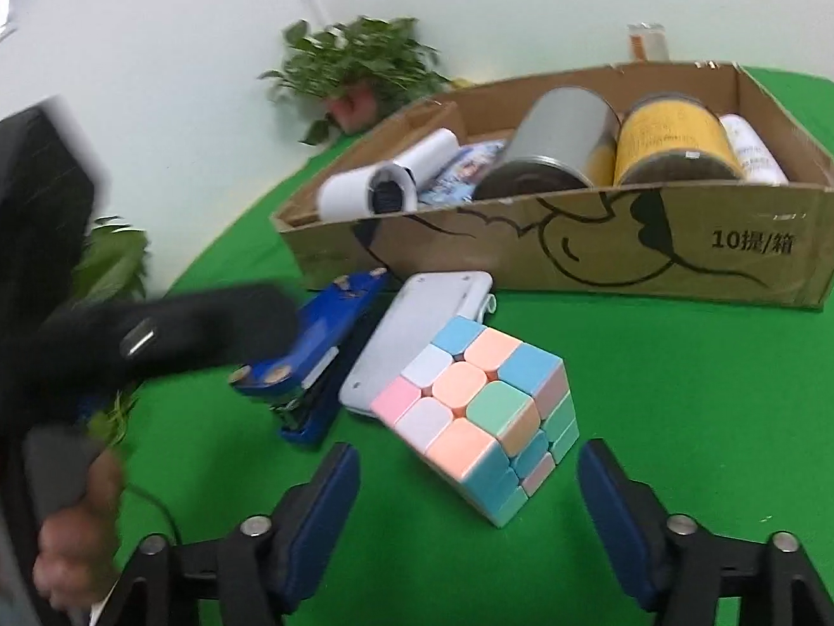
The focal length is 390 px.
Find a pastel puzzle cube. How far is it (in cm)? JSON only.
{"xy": [482, 404], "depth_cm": 14.4}
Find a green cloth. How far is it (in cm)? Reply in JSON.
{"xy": [795, 396], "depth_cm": 14.9}
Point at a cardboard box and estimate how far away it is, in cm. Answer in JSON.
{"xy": [707, 241], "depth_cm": 17.6}
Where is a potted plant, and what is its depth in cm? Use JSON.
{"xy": [365, 66], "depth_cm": 78.9}
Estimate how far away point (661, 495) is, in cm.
14.9
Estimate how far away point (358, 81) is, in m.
0.875
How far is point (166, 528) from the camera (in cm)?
22.2
